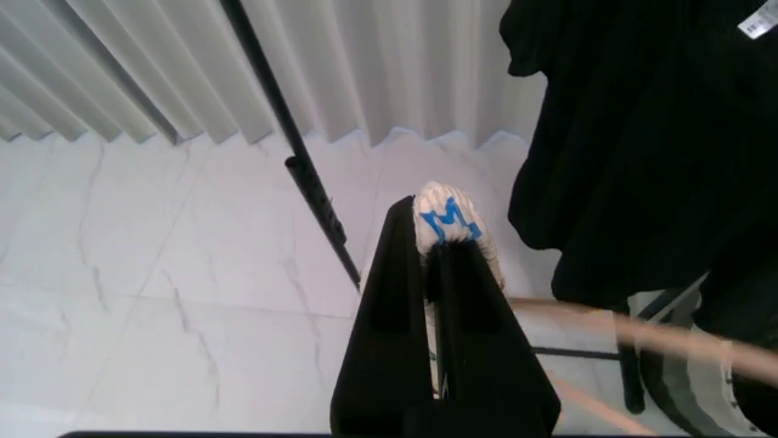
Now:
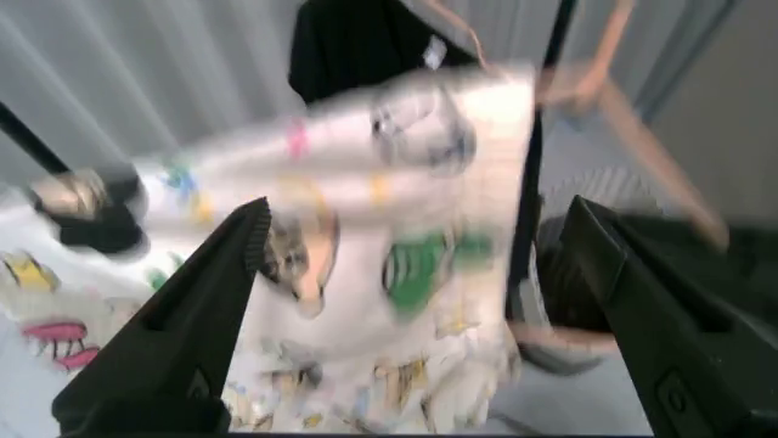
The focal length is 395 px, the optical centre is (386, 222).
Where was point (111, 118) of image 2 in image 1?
[299, 32]
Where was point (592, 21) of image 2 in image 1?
out of view
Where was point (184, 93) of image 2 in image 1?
[370, 19]
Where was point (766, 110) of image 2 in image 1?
out of view
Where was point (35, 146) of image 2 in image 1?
[258, 51]
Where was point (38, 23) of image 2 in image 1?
out of view
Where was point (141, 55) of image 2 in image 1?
out of view
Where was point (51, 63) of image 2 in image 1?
out of view
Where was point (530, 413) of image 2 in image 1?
out of view
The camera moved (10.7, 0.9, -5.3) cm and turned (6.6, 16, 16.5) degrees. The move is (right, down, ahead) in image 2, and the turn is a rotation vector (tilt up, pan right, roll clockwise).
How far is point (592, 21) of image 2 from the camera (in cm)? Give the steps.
Same point in image 1: out of view, so can't triangulate
Depth ≈ 134.3 cm
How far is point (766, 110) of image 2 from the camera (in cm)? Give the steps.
Same point in image 1: out of view, so can't triangulate
Depth ≈ 122.7 cm
